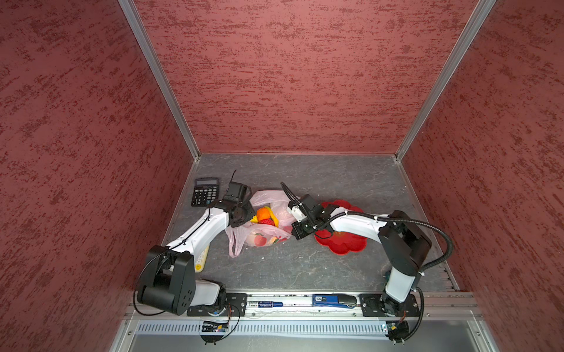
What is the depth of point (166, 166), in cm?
97.6
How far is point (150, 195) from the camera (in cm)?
86.3
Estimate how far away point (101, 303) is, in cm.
64.4
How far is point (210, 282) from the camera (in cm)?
63.4
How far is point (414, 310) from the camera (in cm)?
74.6
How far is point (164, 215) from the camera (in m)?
0.967
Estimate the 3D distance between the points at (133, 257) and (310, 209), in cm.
66.4
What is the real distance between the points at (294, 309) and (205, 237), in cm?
45.4
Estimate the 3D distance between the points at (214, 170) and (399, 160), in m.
1.085
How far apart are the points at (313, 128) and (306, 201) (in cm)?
52.6
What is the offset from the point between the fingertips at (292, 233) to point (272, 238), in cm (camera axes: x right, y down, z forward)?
-8.3, 1.6, -1.8
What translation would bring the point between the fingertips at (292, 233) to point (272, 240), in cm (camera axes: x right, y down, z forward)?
-8.3, 2.8, -1.2
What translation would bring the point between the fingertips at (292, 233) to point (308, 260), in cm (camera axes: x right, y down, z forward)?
6.5, 10.1, -3.6
